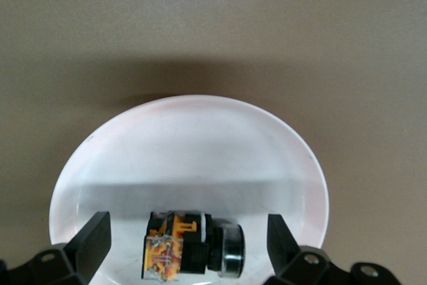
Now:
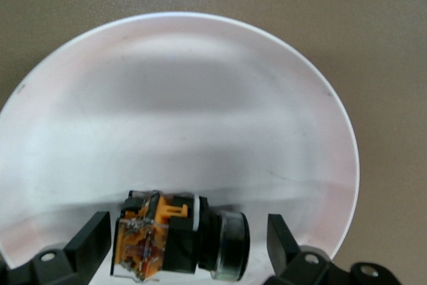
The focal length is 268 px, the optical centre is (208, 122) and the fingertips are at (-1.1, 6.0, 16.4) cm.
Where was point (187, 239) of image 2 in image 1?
[197, 248]
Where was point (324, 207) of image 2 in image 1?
[302, 231]
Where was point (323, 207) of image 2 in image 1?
[301, 232]
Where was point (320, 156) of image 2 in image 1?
[300, 196]
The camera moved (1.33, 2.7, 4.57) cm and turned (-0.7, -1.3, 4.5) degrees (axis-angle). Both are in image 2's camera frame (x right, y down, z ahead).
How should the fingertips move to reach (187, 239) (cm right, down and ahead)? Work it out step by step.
Match in image 1: (197, 248)
Lens distortion: small
Without the rotation = (197, 248) rotated by (0.7, 1.3, -4.5) degrees = (213, 244)
Disparity in x = 213 - 187 = 26 px
Pixels from centre = 213 - 208 = 5 px
Depth = (focal length · move right - pixels from centre · move ahead) / disparity = (268 · 1.33 - 5 · 4.57) / 26 = (356.44 - 22.85) / 26 = 333.59 / 26 = 12.8 cm
Right of the camera = (x - centre x) · depth / focal length = (187 - 208) · 12.8 / 268 = -1.0 cm
Down from the camera = (y - centre y) · depth / focal length = (239 - 122) · 12.8 / 268 = 5.6 cm
Offset = (right, down, depth) - fingertips = (-1.0, 5.6, 12.8) - (-1.1, 6.0, 16.4) = (0.1, -0.4, -3.6) cm
Between the fingers? maybe
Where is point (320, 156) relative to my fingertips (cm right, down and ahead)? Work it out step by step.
Match in image 1: (300, 196)
Lens distortion: small
Without the rotation = (300, 196) rotated by (0.7, 1.3, -4.5) degrees = (312, 185)
Disparity in y = 185 - 156 = 29 px
Pixels from centre = 185 - 122 = 63 px
Depth = (focal length · move down - pixels from centre · move ahead) / disparity = (268 · 2.7 - 63 · 4.57) / 29 = (723.6 - 287.91) / 29 = 435.69 / 29 = 15.0 cm
Right of the camera = (x - centre x) · depth / focal length = (320 - 208) · 15.0 / 268 = 6.3 cm
Down from the camera = (y - centre y) · depth / focal length = (156 - 122) · 15.0 / 268 = 1.9 cm
Offset = (right, down, depth) - fingertips = (6.3, 1.9, 15.0) - (-1.1, 6.0, 16.4) = (7.4, -4.1, -1.4) cm
Between the fingers? no
